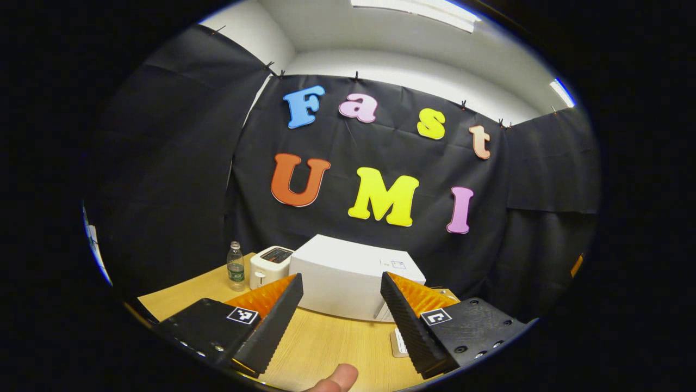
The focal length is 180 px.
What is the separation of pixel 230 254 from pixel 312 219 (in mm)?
464

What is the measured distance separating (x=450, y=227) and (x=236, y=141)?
1.296 meters

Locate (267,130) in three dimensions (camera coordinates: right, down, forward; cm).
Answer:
(-45.7, -43.7, 85.9)

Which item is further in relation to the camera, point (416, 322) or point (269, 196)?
point (269, 196)

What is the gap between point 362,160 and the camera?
0.876 meters

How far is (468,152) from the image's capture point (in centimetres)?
81.7

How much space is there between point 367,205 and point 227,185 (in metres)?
0.784

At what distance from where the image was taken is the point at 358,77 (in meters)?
0.888

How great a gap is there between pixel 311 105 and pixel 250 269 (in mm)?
979

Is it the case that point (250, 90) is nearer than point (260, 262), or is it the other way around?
point (260, 262)

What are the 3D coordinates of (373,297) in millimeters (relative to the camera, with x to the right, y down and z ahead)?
(76, 314, 405)

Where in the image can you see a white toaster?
(269, 264)

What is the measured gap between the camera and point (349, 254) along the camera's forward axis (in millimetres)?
534

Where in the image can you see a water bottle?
(235, 267)

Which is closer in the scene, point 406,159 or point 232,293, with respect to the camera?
point 232,293

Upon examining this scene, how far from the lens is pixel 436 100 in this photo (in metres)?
0.864

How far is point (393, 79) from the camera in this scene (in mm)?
887

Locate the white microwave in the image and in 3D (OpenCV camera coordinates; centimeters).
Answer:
(348,271), at (0.4, 21.7, 41.1)

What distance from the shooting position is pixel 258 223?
83.2 centimetres

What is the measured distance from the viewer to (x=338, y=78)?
2.863ft

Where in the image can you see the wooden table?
(326,348)
